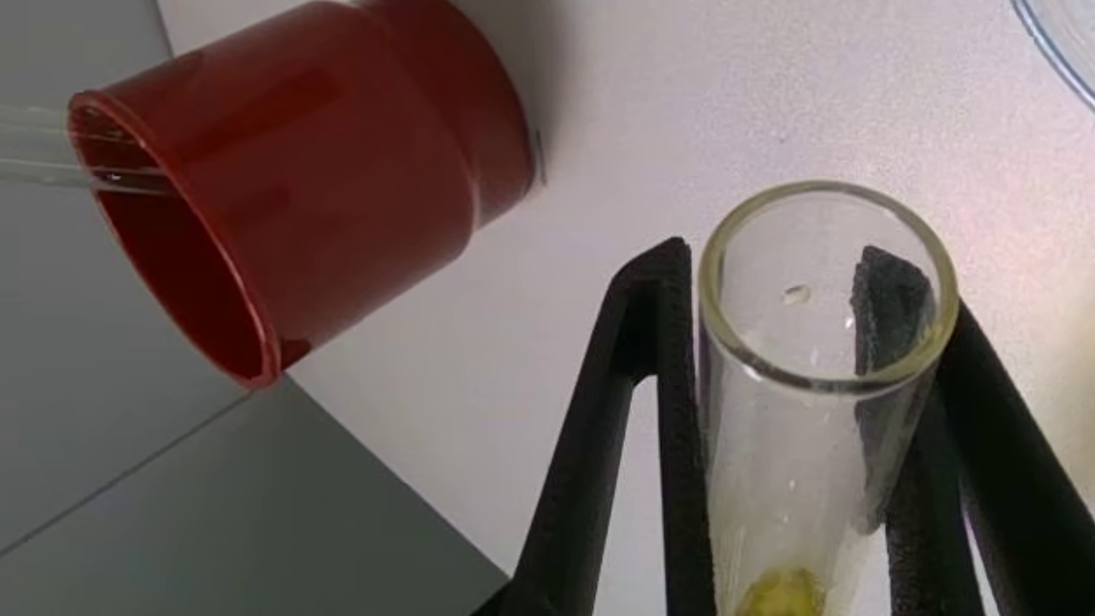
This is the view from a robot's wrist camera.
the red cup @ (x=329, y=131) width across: 7.4 centimeters
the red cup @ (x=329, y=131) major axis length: 11.5 centimeters
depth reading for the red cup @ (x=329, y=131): 26.5 centimeters
